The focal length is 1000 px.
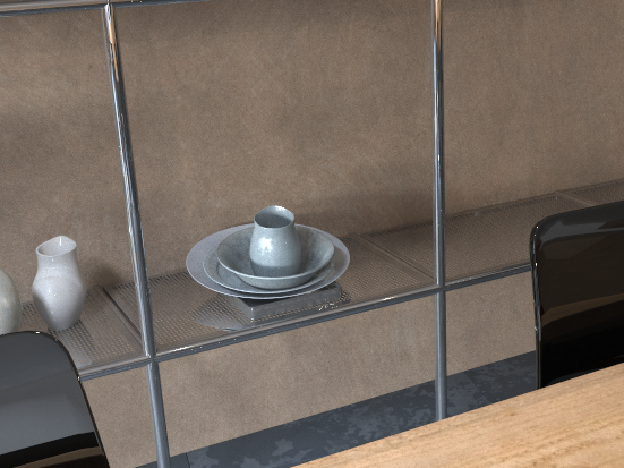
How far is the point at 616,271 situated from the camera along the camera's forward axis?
1.01 meters

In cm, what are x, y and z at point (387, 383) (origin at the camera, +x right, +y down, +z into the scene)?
(18, 36, 237)

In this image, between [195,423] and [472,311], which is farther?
[472,311]

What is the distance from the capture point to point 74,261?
5.91ft

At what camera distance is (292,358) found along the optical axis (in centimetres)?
224

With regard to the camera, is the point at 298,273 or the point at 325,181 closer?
the point at 298,273

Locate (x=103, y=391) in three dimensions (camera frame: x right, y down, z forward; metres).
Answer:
(-0.42, 0.32, 2.07)

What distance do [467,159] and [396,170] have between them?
0.61 feet

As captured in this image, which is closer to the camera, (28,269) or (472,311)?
(28,269)

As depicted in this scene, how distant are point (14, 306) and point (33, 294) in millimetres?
156

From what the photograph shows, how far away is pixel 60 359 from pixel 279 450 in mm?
1436

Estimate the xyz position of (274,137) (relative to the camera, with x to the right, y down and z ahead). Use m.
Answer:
(-0.08, -0.20, 2.08)

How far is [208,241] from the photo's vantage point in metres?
2.02

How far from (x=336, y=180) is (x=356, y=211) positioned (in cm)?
9

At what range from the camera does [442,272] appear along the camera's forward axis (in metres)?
1.88

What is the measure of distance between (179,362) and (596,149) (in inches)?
45.0

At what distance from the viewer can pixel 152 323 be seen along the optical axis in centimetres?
166

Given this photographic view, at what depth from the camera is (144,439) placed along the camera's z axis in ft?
7.01

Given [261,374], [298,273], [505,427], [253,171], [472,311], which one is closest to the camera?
[505,427]

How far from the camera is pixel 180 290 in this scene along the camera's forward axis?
1944 millimetres

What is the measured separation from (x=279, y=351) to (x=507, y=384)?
1.89ft

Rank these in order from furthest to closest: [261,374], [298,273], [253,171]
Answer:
[261,374]
[253,171]
[298,273]

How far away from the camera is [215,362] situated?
216 cm
